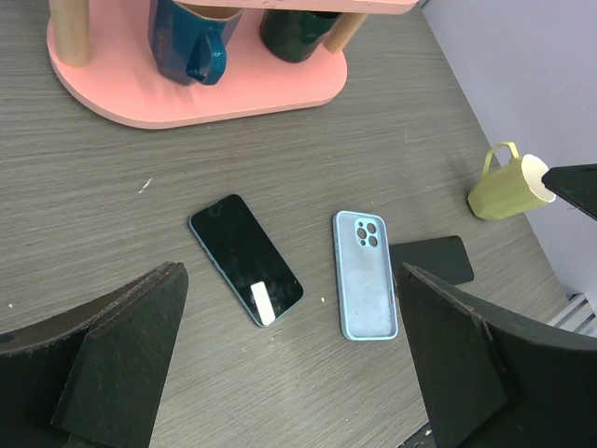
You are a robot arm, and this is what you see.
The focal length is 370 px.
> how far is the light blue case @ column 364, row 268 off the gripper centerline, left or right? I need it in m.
right: 0.090 m
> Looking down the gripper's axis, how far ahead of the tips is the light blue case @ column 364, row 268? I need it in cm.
18.3 cm
